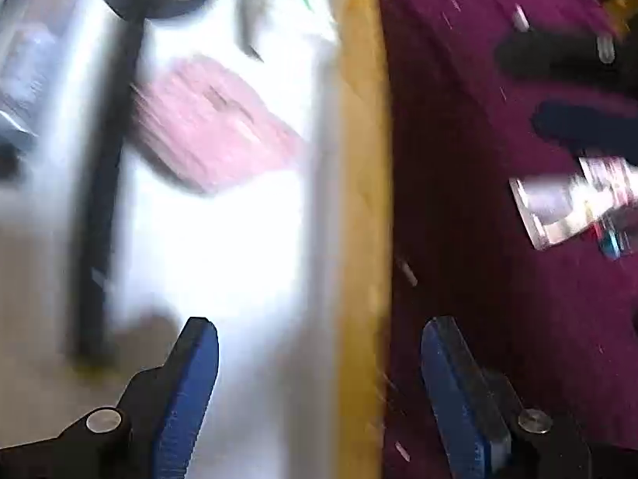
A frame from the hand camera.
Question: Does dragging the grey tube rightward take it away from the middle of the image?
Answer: no

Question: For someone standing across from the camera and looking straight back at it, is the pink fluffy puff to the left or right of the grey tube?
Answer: left

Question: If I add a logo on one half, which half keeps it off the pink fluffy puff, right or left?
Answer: right

